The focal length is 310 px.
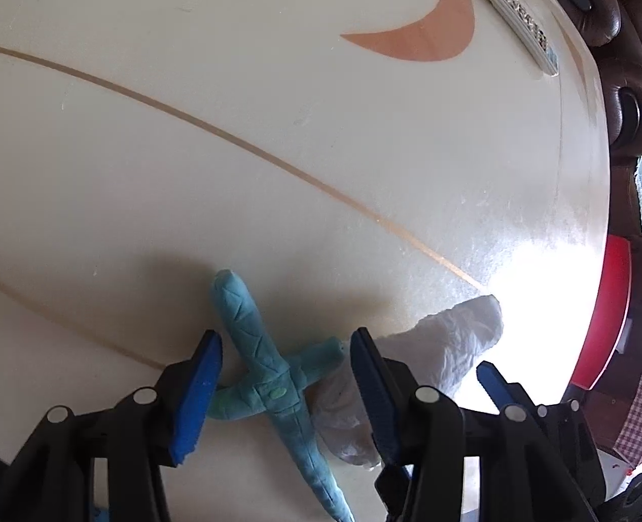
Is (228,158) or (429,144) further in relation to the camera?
(429,144)

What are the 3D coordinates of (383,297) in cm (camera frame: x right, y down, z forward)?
(3.1, 1.8, 15.3)

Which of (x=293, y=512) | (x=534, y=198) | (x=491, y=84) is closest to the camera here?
(x=293, y=512)

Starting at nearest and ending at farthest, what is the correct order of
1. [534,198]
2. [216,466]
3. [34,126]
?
[34,126], [216,466], [534,198]

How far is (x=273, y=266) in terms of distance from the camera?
13.0cm

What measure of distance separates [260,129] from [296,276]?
6.5 centimetres

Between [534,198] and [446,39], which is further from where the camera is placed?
[534,198]

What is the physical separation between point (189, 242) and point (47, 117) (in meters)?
0.089

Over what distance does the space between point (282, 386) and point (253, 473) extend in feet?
0.231

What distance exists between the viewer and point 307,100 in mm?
128

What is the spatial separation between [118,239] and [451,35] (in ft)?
0.777

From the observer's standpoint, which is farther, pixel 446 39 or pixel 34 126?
pixel 446 39

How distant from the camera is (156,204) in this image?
10.9 cm

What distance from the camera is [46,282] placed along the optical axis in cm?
9.1

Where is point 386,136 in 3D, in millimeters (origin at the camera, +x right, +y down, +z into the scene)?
(34, -62, 146)

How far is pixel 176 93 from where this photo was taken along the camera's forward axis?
106mm

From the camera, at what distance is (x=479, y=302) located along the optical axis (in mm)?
134

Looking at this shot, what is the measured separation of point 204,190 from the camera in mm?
115

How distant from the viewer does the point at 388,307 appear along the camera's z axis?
0.155 meters

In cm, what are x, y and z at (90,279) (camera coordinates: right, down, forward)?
(-9.2, 0.8, 10.0)

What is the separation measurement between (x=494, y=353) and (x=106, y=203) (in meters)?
0.254

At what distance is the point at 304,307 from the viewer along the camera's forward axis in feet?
0.449

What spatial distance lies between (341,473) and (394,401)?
0.398 feet
